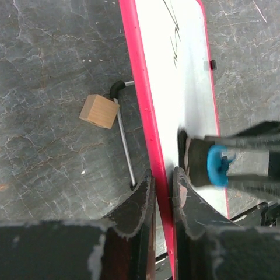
Is the thin metal rod at 125,143 beyond where the jaws end up after a 0.06 m advance along their pointing direction?
A. No
B. Yes
Answer: B
What's the approach-axis offset to the small wooden cube at 98,111 from the fingertips?
A. 0.120 m
B. 0.240 m
C. 0.030 m
D. 0.060 m
Answer: A
How far laterally do the gripper fingers have to travel to be aligned with the small wooden cube at 98,111?
A. right: 0.073 m
B. left: 0.073 m
Answer: B
sideways offset the thin metal rod at 125,143 vs gripper
A. left: 0.052 m
B. right: 0.052 m
Answer: A
